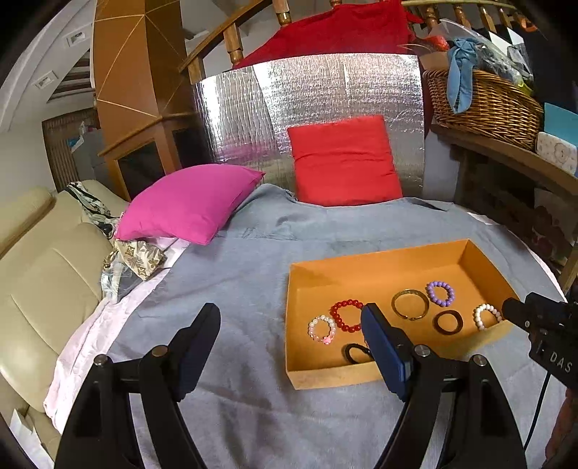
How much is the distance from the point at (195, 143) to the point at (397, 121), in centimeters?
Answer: Close to 92.7 cm.
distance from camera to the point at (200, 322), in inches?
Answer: Roughly 3.6 in from the viewpoint.
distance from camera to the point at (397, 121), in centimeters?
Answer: About 76.0 cm.
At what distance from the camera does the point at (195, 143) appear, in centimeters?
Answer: It's about 90.8 cm away.
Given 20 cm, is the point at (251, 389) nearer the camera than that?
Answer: no
